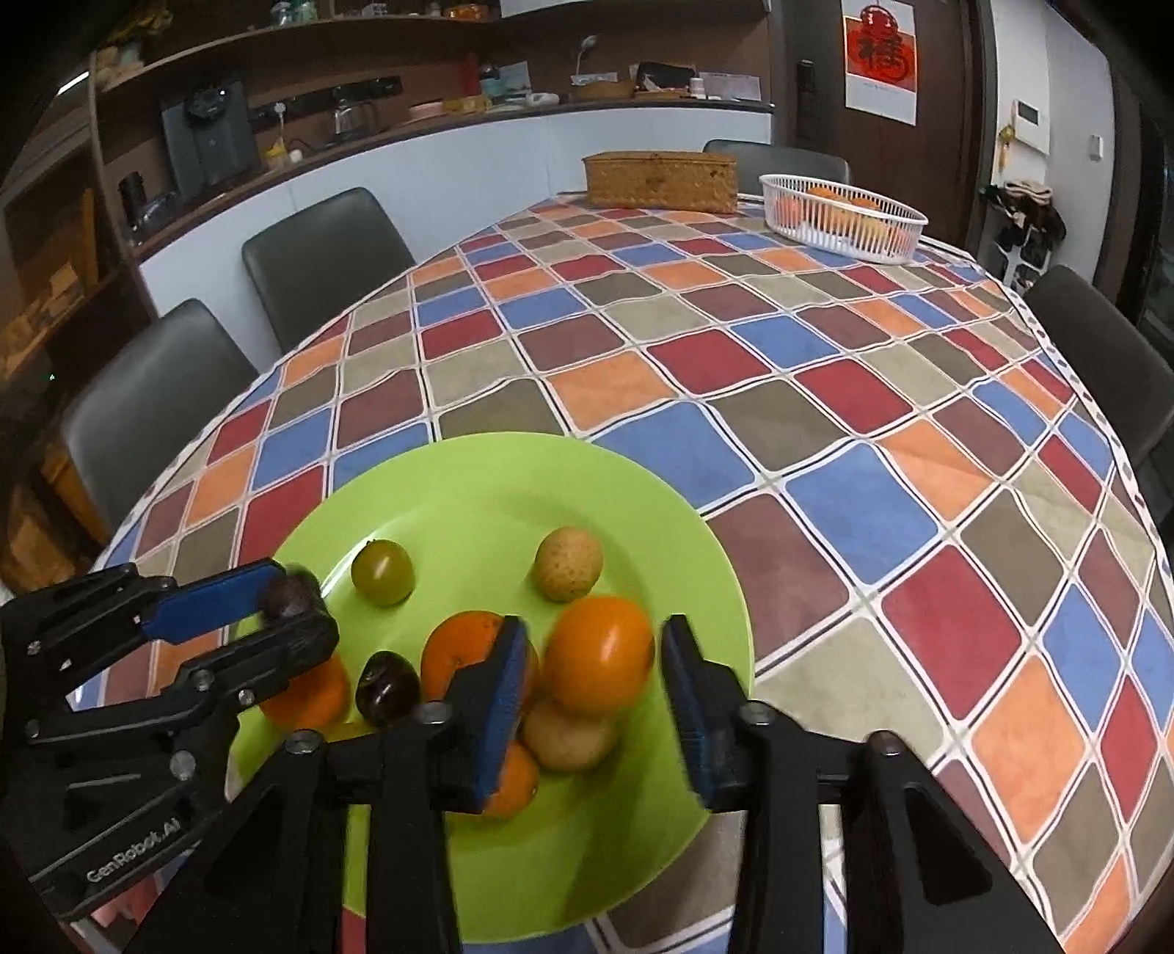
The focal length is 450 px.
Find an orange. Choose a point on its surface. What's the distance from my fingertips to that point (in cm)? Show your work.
Where the fingertips would meet: pixel (597, 630), depth ~ 12.9 cm
Orange: pixel (601, 647), depth ~ 10.8 cm
Forward = object depth - fingertip depth = 10.8 - 12.9 = -2.1 cm
Right of the fingertips ~ 0.1 cm
Down from the fingertips ~ -0.2 cm
Distance = sqrt(forward**2 + right**2 + down**2) = sqrt((-2.1)**2 + 0.1**2 + (-0.2)**2) = 2.1 cm
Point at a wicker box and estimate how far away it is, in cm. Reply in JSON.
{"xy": [621, 180], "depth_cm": 60.8}
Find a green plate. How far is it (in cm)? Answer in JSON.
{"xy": [475, 505], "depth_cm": 20.9}
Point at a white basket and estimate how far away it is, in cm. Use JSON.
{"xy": [886, 233], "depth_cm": 43.3}
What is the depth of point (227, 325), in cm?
63.6
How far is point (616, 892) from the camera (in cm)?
9.3
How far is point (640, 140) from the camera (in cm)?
129.5
